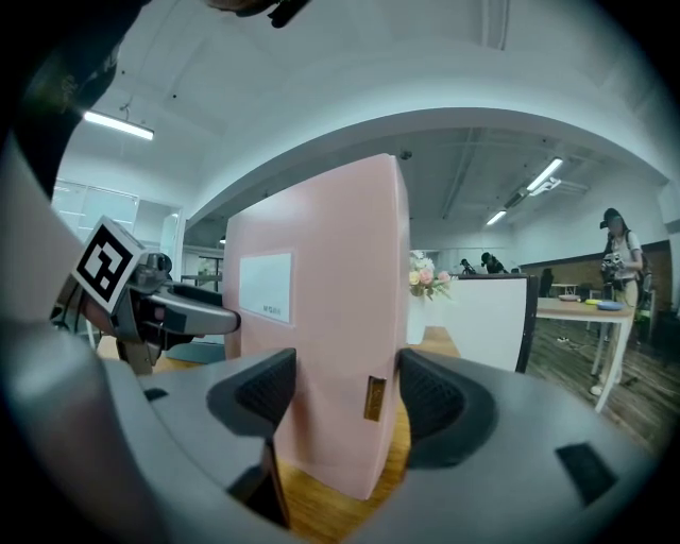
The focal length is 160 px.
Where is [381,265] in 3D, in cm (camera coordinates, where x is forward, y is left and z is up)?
(8.2, -1.8, 0.3)

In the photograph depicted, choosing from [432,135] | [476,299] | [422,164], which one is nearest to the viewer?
[476,299]

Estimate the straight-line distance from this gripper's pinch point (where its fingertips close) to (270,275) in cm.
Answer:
7.1

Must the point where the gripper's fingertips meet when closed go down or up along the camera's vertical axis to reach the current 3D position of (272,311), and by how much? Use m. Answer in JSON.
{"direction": "up", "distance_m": 0.022}

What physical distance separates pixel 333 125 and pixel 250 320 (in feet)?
5.112

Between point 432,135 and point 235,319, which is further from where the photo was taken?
point 432,135

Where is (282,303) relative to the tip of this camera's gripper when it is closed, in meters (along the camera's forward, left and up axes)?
(0.002, 0.039, 0.029)

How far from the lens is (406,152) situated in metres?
2.058

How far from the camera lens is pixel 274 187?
12.118 feet

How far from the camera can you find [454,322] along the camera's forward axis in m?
0.659

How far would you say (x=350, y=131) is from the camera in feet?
3.429

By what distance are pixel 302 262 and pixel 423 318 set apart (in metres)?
0.523

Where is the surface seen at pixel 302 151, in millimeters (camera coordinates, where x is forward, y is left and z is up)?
(1256, 412, 1104)

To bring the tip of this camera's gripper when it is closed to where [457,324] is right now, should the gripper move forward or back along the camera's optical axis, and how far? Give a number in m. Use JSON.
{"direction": "forward", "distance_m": 0.546}

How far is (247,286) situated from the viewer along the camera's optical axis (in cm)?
12.7

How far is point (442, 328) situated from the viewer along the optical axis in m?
0.651

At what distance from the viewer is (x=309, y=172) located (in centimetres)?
339.7

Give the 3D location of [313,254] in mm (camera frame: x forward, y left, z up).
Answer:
(101, 21, 10)

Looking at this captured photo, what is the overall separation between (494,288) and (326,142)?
62.32 inches

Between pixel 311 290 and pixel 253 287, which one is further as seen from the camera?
pixel 253 287

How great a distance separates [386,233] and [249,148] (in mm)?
2514

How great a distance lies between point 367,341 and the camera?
82mm

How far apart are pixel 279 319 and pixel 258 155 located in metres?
2.118

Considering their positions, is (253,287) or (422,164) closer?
(253,287)

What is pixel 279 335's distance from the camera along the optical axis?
0.107 metres

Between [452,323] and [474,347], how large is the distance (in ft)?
0.576

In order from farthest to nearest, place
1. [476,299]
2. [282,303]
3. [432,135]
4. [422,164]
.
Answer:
[422,164], [432,135], [476,299], [282,303]
